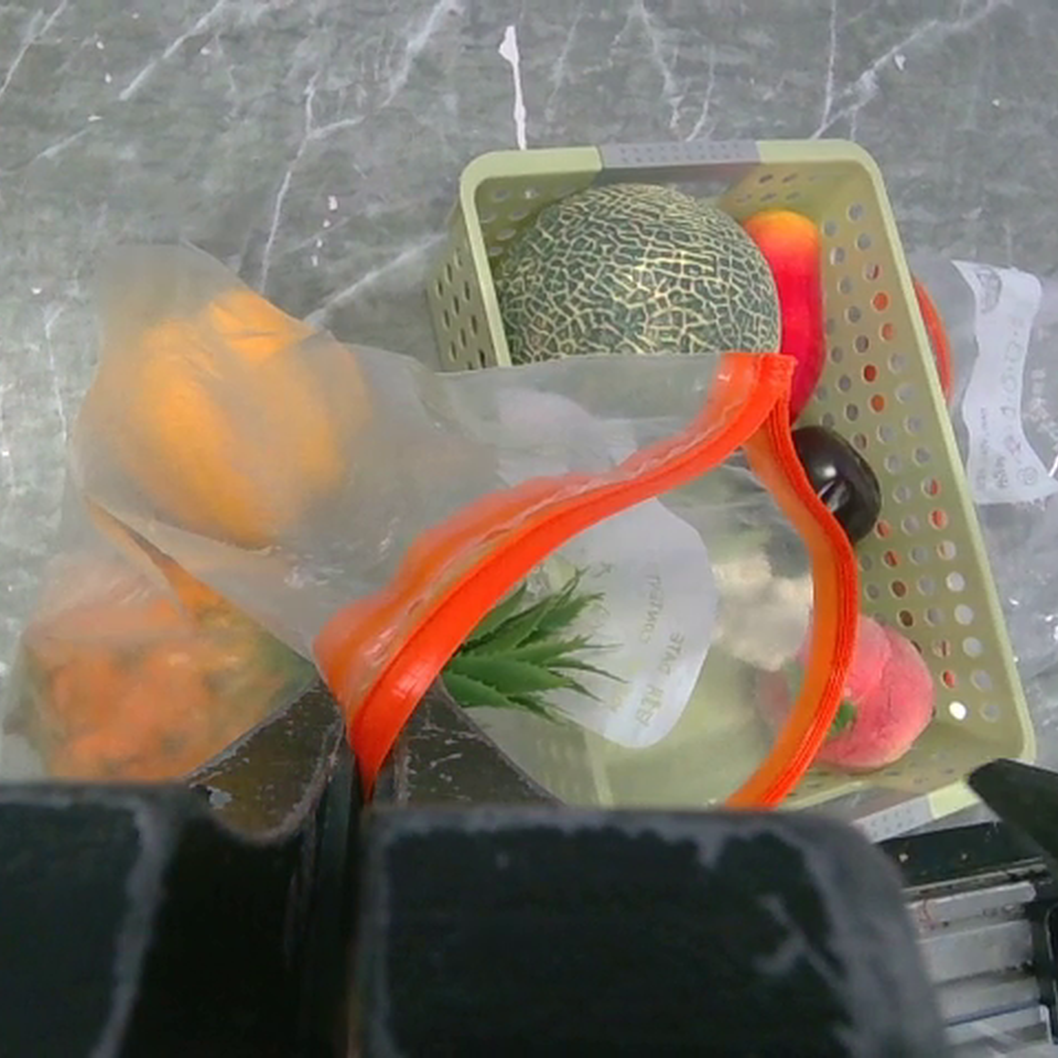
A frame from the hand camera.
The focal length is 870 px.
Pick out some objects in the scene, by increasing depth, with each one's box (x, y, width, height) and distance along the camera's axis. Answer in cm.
- bag of orange pieces: [9, 549, 306, 231]; 25.7 cm
- orange fruit: [79, 289, 287, 260]; 29.6 cm
- green netted melon: [496, 185, 284, 179]; 30.6 cm
- pink peach: [760, 617, 175, 154]; 36.5 cm
- dark purple fruit: [794, 425, 88, 119]; 39.2 cm
- green plastic basket: [428, 141, 606, 694]; 40.3 cm

